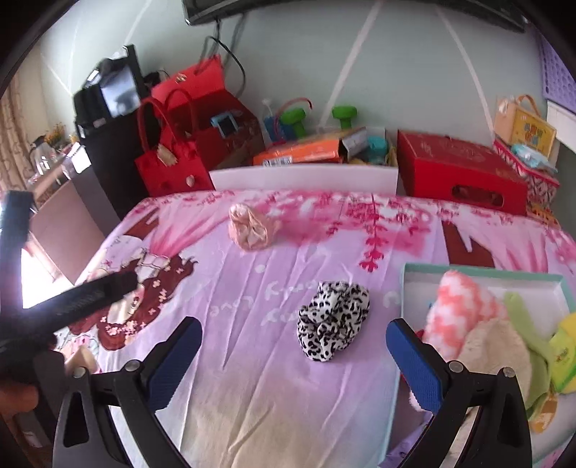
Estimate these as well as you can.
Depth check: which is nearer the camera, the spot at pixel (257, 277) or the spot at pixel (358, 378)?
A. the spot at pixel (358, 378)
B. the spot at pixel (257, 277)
A

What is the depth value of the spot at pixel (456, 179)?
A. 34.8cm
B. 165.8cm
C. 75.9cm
A

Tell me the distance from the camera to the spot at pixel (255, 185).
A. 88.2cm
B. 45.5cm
B

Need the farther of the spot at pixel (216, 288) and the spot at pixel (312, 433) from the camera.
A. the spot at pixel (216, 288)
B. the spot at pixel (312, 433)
A

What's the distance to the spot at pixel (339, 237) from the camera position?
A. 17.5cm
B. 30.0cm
B

